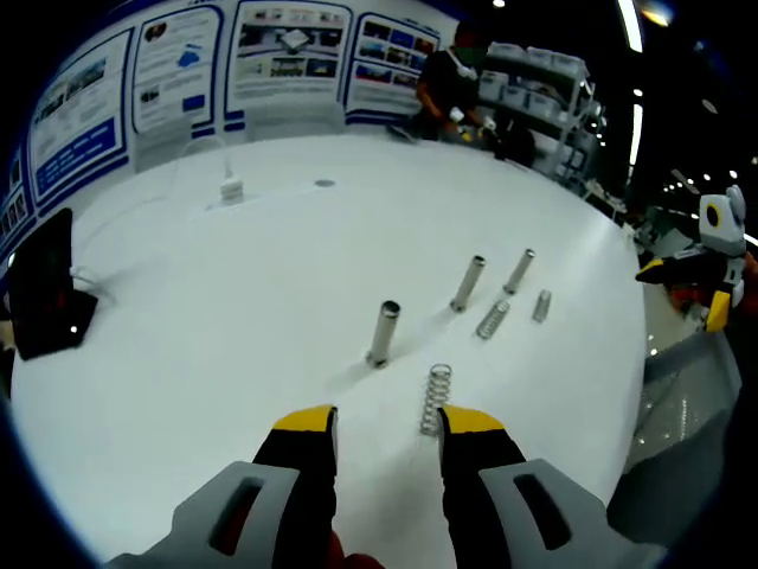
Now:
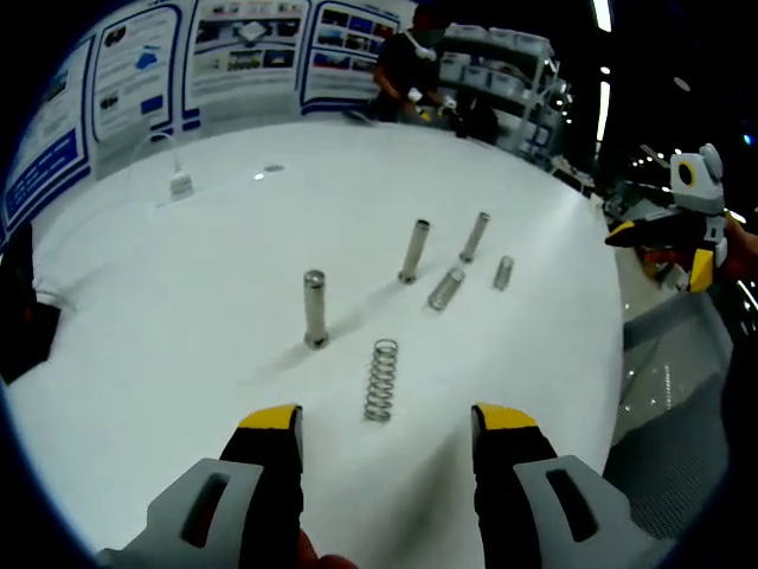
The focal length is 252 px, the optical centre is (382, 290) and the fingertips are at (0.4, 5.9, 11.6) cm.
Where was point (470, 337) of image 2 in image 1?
[511, 365]
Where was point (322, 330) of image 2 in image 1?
[386, 352]
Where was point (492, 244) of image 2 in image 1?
[532, 277]
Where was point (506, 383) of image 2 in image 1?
[535, 410]
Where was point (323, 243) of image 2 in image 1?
[379, 266]
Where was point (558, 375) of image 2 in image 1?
[579, 406]
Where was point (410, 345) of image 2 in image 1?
[459, 370]
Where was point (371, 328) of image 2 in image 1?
[426, 353]
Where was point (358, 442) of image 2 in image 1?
[412, 456]
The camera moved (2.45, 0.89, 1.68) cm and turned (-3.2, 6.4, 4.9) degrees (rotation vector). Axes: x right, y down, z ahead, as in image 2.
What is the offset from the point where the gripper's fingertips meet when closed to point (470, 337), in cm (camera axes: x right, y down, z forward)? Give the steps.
In image 1: (511, 365)
Lens distortion: too large to triangulate
Estimated depth ≈ 19.1 cm
Right of the camera ≈ 7.1 cm
Down from the camera ≈ 3.8 cm
Offset = (right, down, depth) - fingertips = (7.1, 3.8, 19.1) - (0.4, 5.9, 11.6) = (6.7, -2.1, 7.5) cm
Would closing now pinch that exact spot? no
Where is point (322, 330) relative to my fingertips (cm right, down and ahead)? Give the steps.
In image 1: (386, 352)
Lens distortion: small
Corrected for the turn = (386, 352) rotated by (3.2, -6.4, -4.9) degrees = (363, 338)
Disparity in x = 363 - 322 = 41 px
Pixels from centre = 363 - 382 = -19 px
Depth = (focal length × move right - pixels from centre × move ahead) / disparity = (252 × 2.45 - (-19) × 1.68) / 41 = (617.4 - (-31.92)) / 41 = 649.32 / 41 = 15.8 cm
Right of the camera ≈ -3.9 cm
Down from the camera ≈ 2.6 cm
Offset = (right, down, depth) - fingertips = (-3.9, 2.6, 15.8) - (0.4, 5.9, 11.6) = (-4.3, -3.3, 4.2) cm
Would closing now pinch that exact spot? no
